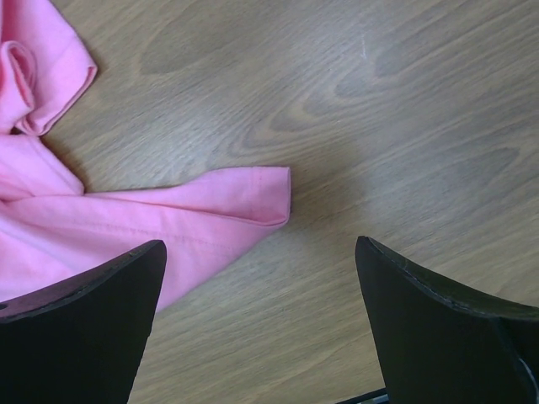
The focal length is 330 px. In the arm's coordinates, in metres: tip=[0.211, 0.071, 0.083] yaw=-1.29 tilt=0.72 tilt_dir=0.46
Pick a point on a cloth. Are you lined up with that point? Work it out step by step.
Cloth: pixel (61, 231)
Where the gripper would land if it went straight down: (275, 223)
Error right in the picture ≈ -0.131 m
Error up in the picture ≈ -0.005 m
Picture right, in the arm's axes = (cos(yaw), sin(yaw)) = (cos(-1.29), sin(-1.29)) = (0.277, -0.961)
Picture up, in the arm's axes = (-sin(yaw), cos(yaw)) = (0.961, 0.277)
Move = error right × picture right + error up × picture up = -0.131 × (0.277, -0.961) + (-0.005) × (0.961, 0.277) = (-0.041, 0.125) m
New position = tip + move = (0.211, 0.071) + (-0.041, 0.125) = (0.170, 0.196) m
Length of the move = √((-0.041)² + 0.125²) = 0.132 m
Lined up (within 0.02 m)? 0.132 ≥ 0.02, so no
